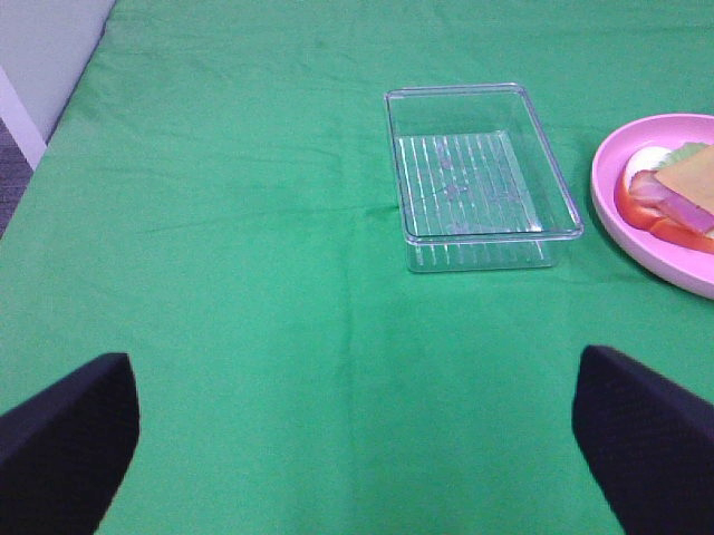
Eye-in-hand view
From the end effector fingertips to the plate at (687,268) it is 413 millimeters.
